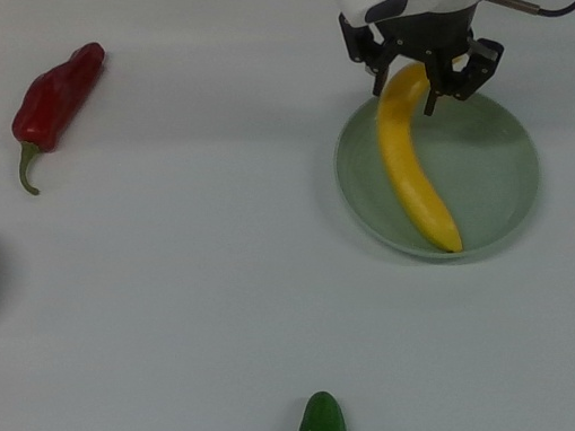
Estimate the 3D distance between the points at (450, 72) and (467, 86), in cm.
2.8
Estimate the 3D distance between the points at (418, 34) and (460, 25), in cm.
3.3
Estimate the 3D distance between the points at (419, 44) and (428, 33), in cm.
1.7
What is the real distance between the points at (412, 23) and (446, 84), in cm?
11.2
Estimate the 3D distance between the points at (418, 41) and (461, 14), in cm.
4.1
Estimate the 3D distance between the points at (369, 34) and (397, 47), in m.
0.054
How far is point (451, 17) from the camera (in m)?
0.767
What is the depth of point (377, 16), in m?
0.733
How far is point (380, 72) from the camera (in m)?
0.897
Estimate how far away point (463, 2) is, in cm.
74.1
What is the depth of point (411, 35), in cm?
79.0
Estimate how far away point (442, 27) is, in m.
0.775
